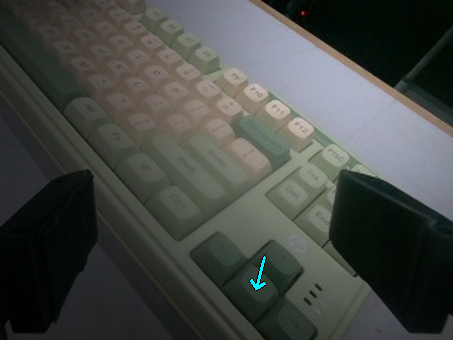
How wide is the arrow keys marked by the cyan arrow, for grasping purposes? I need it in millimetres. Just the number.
16
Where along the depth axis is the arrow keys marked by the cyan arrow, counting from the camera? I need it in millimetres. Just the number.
128
